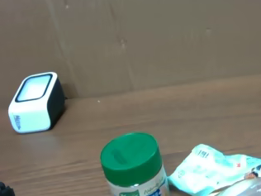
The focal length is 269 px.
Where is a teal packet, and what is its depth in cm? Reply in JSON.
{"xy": [215, 171], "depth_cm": 32.6}
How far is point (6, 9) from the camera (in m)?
0.61
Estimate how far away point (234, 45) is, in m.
0.58
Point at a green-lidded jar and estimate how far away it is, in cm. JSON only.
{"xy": [131, 175], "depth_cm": 27.0}
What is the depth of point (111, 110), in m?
0.59
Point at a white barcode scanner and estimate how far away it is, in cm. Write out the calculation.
Location: (36, 102)
Endpoints: (8, 108), (65, 98)
Apparent size = √((65 - 8)² + (108 - 98)²) = 58 px
Actual size ≈ 12.2 cm
Depth = focal length · actual size / apparent size = 269 · 12.2 / 58 = 56.6 cm
